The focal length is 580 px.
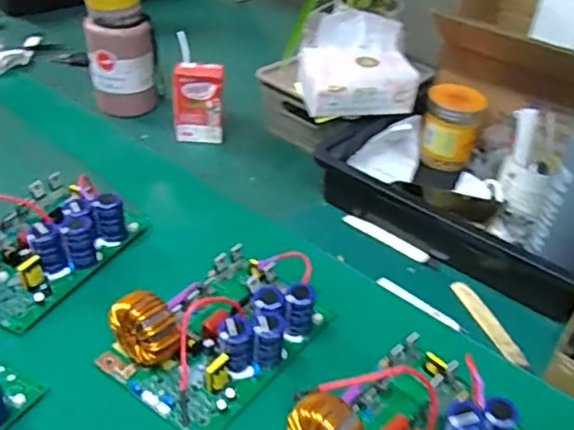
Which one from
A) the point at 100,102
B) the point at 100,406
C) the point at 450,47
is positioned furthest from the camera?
the point at 100,102

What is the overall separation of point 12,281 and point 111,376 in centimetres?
16.4

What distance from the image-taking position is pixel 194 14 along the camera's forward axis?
4.455 feet

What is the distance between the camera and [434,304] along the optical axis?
2.095 feet

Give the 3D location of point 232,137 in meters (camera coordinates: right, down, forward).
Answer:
(-0.082, -0.120, 0.913)

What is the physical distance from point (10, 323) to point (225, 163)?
14.71 inches

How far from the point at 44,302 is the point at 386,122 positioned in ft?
1.586

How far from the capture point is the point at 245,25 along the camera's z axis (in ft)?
4.203

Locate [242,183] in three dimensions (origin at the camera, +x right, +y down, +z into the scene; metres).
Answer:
(-0.060, -0.043, 0.810)

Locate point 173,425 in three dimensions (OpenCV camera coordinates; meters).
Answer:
(-0.096, 0.180, 0.503)

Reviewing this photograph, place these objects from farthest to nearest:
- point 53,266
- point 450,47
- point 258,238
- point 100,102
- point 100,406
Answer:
point 100,102 → point 450,47 → point 258,238 → point 53,266 → point 100,406

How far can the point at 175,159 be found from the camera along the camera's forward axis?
0.869 meters

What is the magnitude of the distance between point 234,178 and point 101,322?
298 mm

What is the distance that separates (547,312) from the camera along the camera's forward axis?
63.8cm

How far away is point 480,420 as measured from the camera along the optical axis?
1.506 feet

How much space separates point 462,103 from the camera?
81.9 cm

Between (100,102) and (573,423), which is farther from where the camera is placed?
(100,102)

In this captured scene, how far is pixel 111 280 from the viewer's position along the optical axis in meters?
0.647

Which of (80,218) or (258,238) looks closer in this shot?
(80,218)

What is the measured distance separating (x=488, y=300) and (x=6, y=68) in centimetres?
89.0

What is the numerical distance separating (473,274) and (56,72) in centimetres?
79.5

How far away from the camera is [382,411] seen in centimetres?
52.0

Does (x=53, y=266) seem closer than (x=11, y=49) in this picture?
Yes
